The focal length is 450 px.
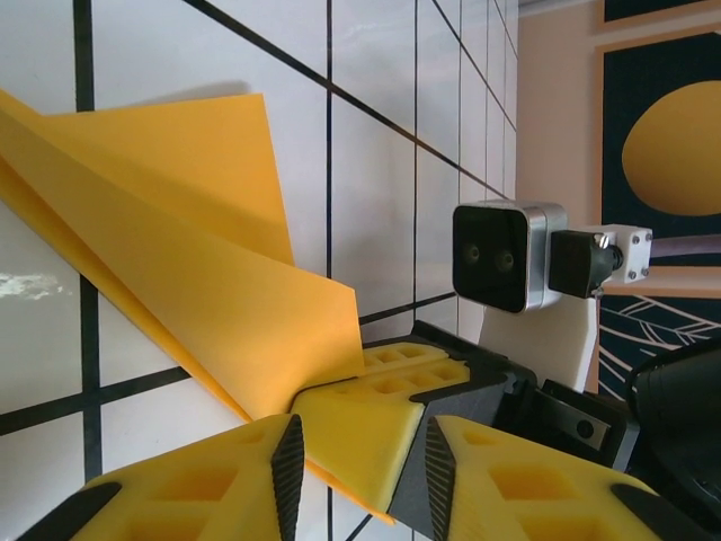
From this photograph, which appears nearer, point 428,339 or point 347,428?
point 347,428

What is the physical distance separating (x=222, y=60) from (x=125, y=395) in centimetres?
9.5

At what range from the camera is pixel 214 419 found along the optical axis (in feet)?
0.425

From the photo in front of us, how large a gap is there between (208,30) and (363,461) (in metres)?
0.130

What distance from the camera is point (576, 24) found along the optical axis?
25.41 inches

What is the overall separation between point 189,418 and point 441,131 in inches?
10.23

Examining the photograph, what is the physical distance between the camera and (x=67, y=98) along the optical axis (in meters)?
0.091

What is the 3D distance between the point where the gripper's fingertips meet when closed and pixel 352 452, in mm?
41

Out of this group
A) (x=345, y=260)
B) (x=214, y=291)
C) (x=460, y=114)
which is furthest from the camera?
(x=460, y=114)

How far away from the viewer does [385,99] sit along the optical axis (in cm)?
23.1

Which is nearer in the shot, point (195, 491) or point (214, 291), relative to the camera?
point (195, 491)

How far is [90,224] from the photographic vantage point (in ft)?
0.304

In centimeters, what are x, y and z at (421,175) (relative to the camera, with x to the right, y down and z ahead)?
(4.0, -6.2, 28.0)

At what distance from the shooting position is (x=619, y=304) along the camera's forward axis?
2.065ft

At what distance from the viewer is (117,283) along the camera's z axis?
101 millimetres

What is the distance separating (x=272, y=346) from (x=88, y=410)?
1.82 inches

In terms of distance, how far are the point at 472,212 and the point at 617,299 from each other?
552mm

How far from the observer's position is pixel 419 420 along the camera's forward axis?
13.0 centimetres

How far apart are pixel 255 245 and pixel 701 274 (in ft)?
2.180

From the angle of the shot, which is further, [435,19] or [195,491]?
[435,19]

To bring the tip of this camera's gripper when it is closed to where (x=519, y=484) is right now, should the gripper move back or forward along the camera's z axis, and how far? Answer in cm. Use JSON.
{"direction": "back", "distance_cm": 2.1}

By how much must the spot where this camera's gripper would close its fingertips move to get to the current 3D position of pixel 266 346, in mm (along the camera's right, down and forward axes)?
(-27, -14, 31)

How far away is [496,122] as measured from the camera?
48.6cm

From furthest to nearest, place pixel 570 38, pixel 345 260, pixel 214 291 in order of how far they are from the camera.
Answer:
pixel 570 38
pixel 345 260
pixel 214 291

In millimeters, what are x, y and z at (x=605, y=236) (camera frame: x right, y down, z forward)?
(87, -13, 157)

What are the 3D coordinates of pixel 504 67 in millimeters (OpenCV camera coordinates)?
(174, -245, 527)

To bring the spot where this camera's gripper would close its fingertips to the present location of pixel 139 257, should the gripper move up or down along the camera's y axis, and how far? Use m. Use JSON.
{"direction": "up", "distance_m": 0.038}
